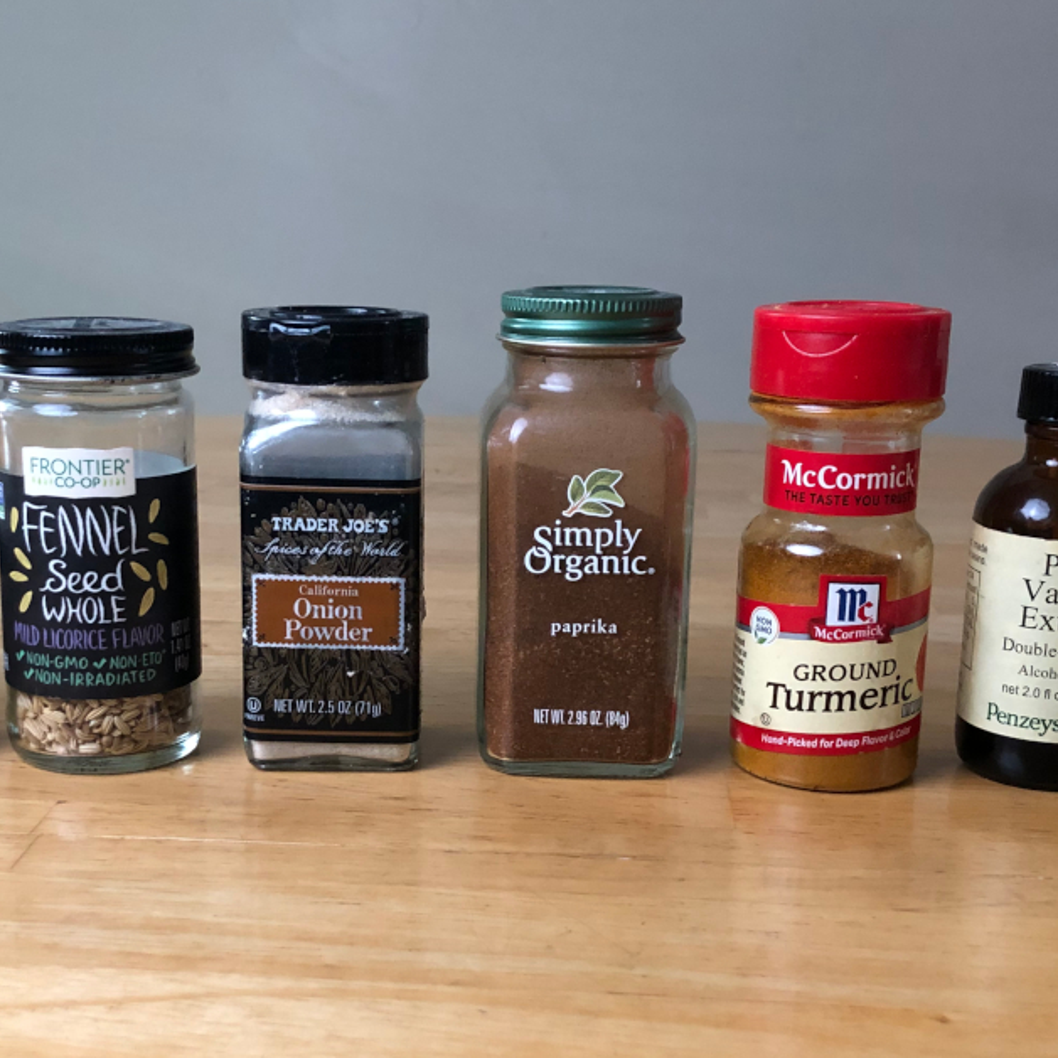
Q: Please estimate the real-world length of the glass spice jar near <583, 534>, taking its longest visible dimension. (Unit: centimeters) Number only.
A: 11.2
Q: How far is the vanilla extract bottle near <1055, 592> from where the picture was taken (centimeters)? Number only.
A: 49.1
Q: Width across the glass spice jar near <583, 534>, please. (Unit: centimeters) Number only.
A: 4.7
